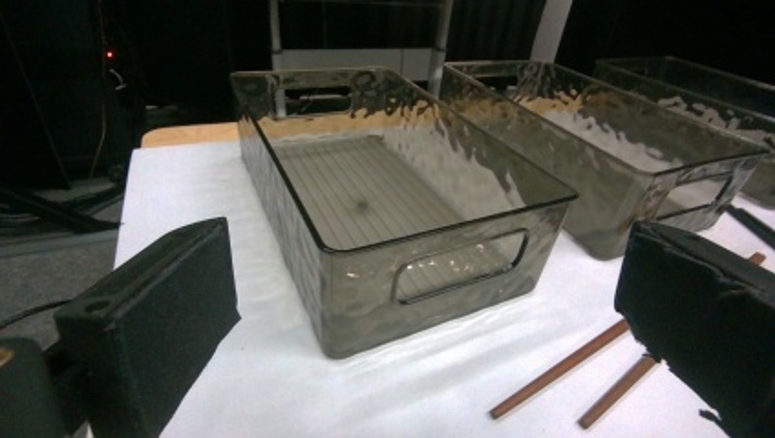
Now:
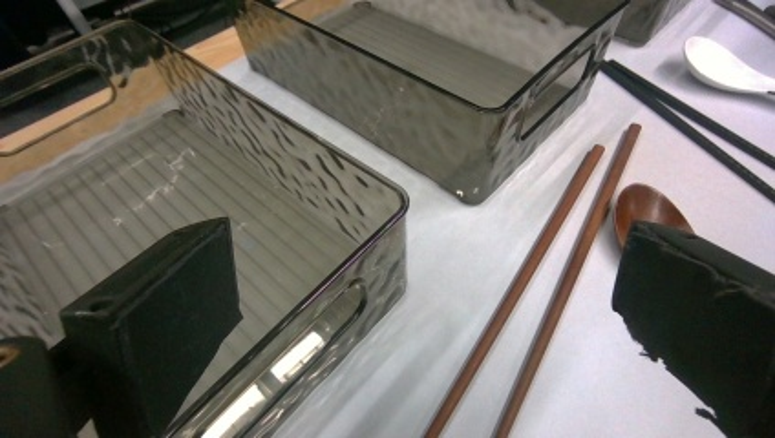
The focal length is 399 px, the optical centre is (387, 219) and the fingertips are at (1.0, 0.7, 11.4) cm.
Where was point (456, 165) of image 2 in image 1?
[596, 220]
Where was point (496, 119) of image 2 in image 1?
[646, 183]
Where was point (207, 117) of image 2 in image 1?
[407, 141]
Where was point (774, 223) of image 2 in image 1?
out of view
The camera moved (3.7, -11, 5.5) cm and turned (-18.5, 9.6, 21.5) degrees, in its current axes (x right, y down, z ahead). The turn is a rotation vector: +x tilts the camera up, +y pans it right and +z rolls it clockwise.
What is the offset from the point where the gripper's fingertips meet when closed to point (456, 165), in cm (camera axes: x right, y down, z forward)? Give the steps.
In image 1: (596, 220)
Lens distortion: small
Without the rotation = (596, 220) rotated by (18.5, -9.6, -21.5) degrees = (493, 27)
Parallax in y = 27 - 165 = -138 px
Pixels from centre = 27 - 219 = -192 px
Depth = (focal length * move down - pixels from centre * move ahead) / parallax = (399 * (-11) - (-192) * 5.5) / (-138) = (-4389 - (-1056)) / (-138) = -3333 / (-138) = 24.2 cm
Right of the camera = (x - centre x) * depth / focal length = (456 - 387) * 24.2 / 399 = 4.2 cm
Down from the camera = (y - centre y) * depth / focal length = (165 - 219) * 24.2 / 399 = -3.3 cm
From the fingertips = (right, down, depth) - fingertips = (4.2, -3.3, 24.2) - (1.0, 0.7, 11.4) = (3.2, -4.0, 12.8) cm
Between the fingers? no
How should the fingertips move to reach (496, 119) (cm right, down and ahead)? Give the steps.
In image 1: (646, 183)
Lens distortion: small
Without the rotation = (646, 183) rotated by (18.5, -9.6, -21.5) degrees = (529, -31)
Parallax in y = -31 - 119 = -150 px
Pixels from centre = -31 - 219 = -250 px
Depth = (focal length * move down - pixels from centre * move ahead) / parallax = (399 * (-11) - (-250) * 5.5) / (-150) = (-4389 - (-1375)) / (-150) = -3014 / (-150) = 20.1 cm
Right of the camera = (x - centre x) * depth / focal length = (496 - 387) * 20.1 / 399 = 5.5 cm
Down from the camera = (y - centre y) * depth / focal length = (119 - 219) * 20.1 / 399 = -5.0 cm
From the fingertips = (right, down, depth) - fingertips = (5.5, -5.0, 20.1) - (1.0, 0.7, 11.4) = (4.5, -5.7, 8.7) cm
Between the fingers? no
